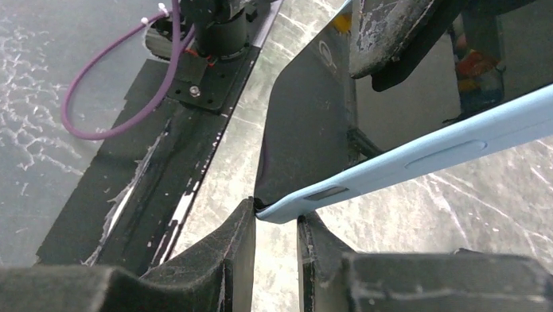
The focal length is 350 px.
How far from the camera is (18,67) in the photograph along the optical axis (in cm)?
43.5

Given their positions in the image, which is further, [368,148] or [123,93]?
[123,93]

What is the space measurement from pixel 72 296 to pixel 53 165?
407 mm

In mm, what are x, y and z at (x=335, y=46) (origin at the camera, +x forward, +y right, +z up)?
(119, 20, 38)

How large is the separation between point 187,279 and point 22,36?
525 millimetres

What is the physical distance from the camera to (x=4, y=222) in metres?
0.347

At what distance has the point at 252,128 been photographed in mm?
410

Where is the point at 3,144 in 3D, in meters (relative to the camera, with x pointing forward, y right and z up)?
(0.386, -0.296, 0.012)

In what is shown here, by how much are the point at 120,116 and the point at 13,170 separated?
0.394 feet

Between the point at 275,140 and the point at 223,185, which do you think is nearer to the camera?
the point at 275,140

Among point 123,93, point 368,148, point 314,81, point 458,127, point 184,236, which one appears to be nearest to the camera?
point 458,127

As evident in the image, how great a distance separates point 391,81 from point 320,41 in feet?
0.162

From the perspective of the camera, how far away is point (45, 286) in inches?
1.30

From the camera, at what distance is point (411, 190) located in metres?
0.381

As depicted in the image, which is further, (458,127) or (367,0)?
(367,0)

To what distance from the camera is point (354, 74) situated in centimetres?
9.3

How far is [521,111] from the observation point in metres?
0.054

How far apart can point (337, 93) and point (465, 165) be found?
0.359 meters

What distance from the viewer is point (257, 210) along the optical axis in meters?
0.135

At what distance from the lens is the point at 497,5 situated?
2.75 inches

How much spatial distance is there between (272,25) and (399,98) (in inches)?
17.24

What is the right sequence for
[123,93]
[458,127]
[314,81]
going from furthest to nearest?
[123,93], [314,81], [458,127]

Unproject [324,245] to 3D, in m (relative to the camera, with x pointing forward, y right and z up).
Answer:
(0.093, 0.013, -0.024)
